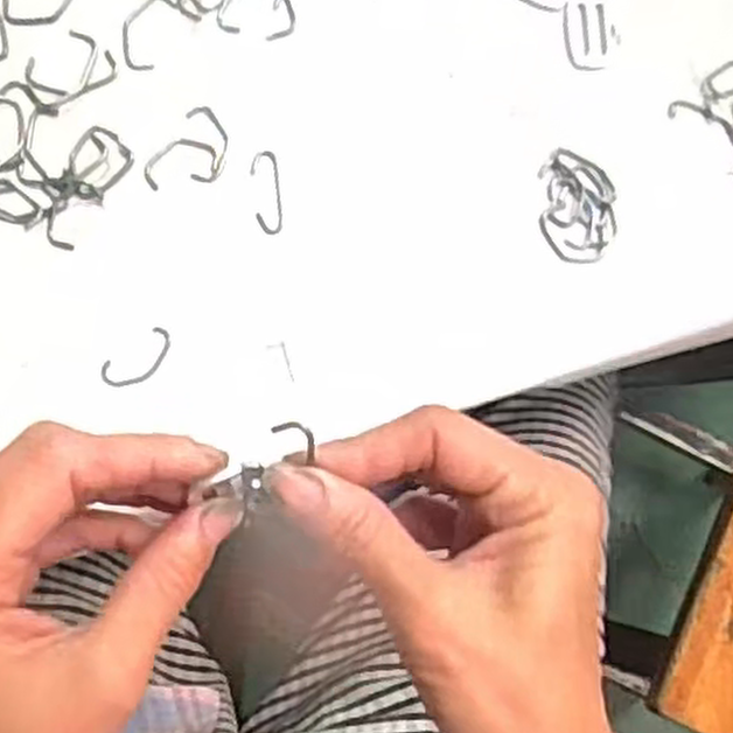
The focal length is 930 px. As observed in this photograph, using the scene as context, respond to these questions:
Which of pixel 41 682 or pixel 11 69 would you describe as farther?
pixel 11 69

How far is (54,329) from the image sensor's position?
1.250ft

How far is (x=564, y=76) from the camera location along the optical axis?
0.419 metres

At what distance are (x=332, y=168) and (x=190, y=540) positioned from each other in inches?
7.92

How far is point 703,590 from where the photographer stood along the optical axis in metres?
0.568

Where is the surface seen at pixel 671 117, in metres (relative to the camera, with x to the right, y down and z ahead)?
(0.138, -0.113, 0.422)

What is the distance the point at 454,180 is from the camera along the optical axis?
40.9cm

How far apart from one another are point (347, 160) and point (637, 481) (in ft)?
3.053

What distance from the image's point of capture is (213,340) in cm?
38.8

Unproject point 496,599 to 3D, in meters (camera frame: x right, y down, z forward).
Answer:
(0.033, 0.060, 0.242)

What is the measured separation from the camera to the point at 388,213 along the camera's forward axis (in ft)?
1.321

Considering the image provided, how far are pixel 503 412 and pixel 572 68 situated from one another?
248 millimetres

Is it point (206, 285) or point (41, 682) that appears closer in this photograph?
point (41, 682)

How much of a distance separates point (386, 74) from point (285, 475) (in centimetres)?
22.4

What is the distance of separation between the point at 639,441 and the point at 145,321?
37.76 inches

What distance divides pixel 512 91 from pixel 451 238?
74mm

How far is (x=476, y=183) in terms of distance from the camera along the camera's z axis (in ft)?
1.344

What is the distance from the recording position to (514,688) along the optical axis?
238mm

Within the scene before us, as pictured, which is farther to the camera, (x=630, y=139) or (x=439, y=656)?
(x=630, y=139)

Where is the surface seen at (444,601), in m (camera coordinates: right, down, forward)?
(0.020, 0.060, 0.239)

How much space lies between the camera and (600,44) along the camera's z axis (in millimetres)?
421
